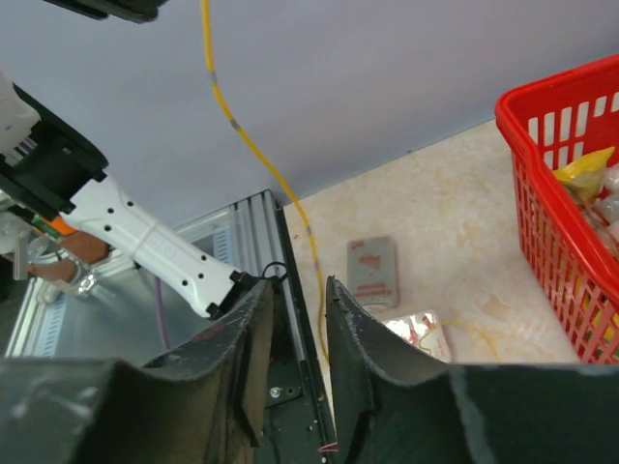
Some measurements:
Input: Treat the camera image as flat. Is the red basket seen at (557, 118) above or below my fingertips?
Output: above
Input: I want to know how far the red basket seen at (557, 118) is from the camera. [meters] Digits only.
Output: 0.371
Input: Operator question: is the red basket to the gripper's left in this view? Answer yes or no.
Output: no
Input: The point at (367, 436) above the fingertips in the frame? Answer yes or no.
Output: no
